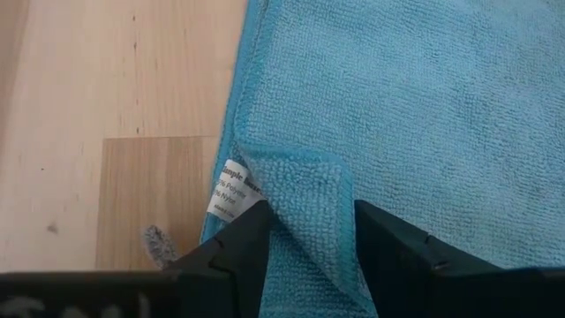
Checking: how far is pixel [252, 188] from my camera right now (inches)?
Pixel [252, 188] sits about 4.4 inches away.
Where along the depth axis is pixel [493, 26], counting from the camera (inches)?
5.9 inches from the camera.
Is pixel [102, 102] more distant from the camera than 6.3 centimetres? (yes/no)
yes
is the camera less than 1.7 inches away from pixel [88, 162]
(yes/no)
no
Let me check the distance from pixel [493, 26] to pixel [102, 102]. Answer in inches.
~7.6 inches
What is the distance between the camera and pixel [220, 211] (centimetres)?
The depth is 11.0 centimetres.
